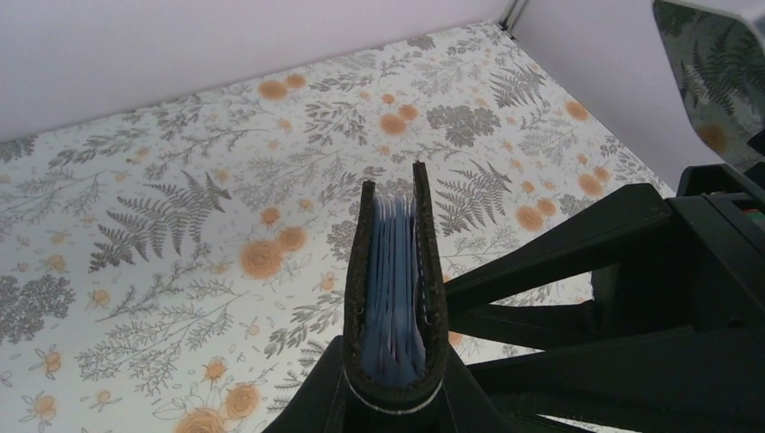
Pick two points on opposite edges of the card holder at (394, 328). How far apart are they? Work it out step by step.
Real span: about 1.8 cm
Opposite edges: (345, 292), (442, 286)
Span in the image = sqrt((442 - 345)^2 + (292 - 286)^2) = 97 px
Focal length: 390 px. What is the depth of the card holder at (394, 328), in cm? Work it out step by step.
Depth = focal length * real span / span in the image = 390 * 1.8 / 97 = 7.2 cm
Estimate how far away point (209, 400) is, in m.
0.35
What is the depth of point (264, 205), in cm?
46.5
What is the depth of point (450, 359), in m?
0.07
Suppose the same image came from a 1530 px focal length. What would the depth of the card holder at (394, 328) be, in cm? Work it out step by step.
Depth = focal length * real span / span in the image = 1530 * 1.8 / 97 = 28.4 cm
